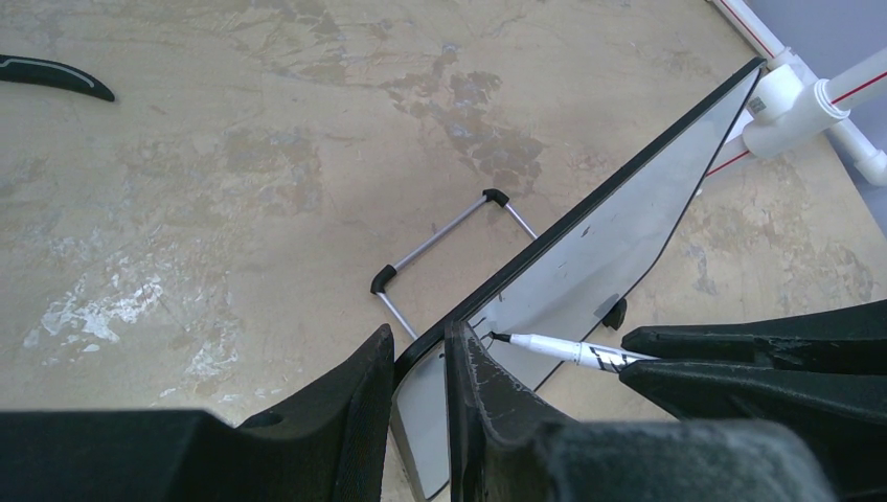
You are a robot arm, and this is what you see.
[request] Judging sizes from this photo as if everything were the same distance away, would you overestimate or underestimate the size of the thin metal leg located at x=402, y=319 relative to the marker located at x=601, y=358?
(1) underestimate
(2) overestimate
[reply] 1
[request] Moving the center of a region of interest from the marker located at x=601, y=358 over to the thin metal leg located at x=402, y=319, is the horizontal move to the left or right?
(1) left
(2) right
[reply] 1
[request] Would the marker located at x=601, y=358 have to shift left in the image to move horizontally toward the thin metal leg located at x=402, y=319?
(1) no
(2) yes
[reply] 2
